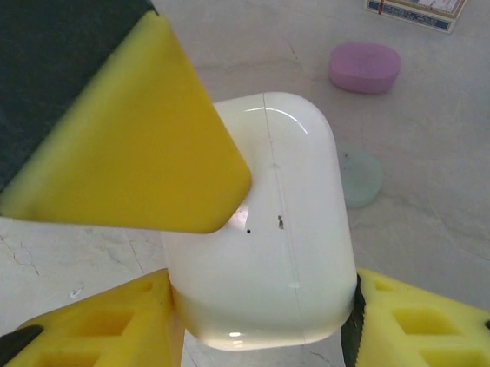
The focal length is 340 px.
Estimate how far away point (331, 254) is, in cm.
7.3
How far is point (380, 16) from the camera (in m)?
0.344
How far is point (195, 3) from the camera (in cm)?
39.2
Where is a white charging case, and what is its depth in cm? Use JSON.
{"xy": [265, 282], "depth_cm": 7.1}
